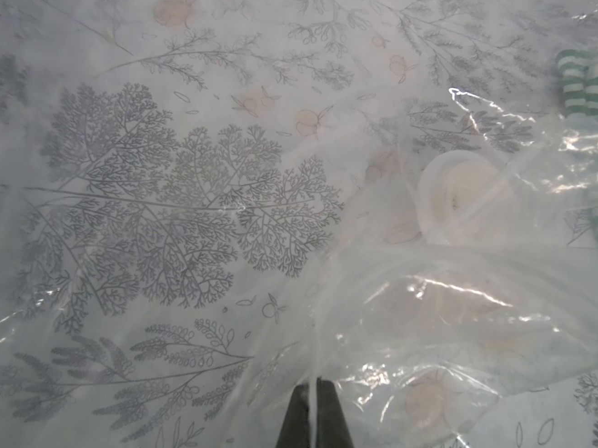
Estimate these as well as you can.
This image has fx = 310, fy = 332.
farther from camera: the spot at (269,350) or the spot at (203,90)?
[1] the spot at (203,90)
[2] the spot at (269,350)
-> [1]
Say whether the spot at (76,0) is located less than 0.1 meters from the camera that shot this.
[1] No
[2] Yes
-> [1]
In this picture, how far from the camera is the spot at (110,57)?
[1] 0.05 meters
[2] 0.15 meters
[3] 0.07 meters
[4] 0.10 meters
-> [2]
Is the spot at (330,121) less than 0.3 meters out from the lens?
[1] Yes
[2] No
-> [1]
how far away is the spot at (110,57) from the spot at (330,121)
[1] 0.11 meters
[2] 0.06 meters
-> [1]
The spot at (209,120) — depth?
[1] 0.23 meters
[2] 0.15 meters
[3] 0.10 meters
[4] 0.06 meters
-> [2]
